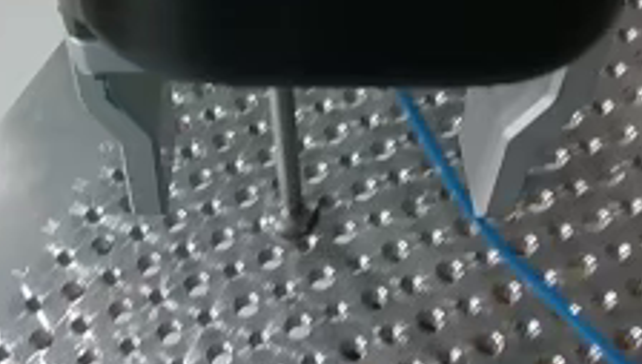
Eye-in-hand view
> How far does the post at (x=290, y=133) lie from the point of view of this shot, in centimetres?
approx. 27.8 cm
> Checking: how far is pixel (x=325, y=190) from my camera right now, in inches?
approx. 13.0 in
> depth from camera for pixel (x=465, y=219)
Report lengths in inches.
approx. 12.7 in
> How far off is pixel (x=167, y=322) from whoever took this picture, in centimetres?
approx. 30.4 cm
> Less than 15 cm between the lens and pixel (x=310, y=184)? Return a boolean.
false
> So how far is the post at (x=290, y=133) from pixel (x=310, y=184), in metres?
approx. 0.056 m
